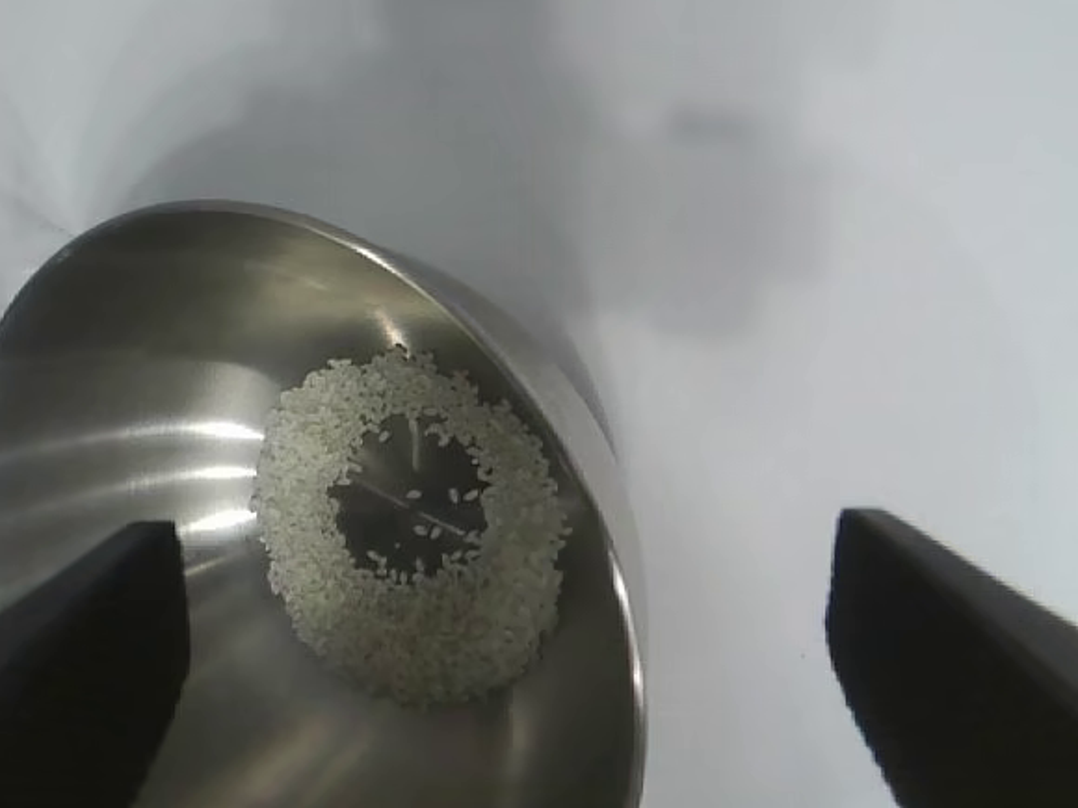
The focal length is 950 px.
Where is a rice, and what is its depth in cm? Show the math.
Pixel: (448, 632)
Opposite edges: (371, 361), (454, 700)
Apparent size = √((454 - 371)² + (700 - 361)²) = 349 px
Actual size ≈ 10.5 cm
Distance from the camera = focal length · actual size / apparent size = 950 · 10.5 / 349 = 28.6 cm
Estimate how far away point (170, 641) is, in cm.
11.6
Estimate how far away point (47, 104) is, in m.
0.344
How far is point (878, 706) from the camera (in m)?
0.109
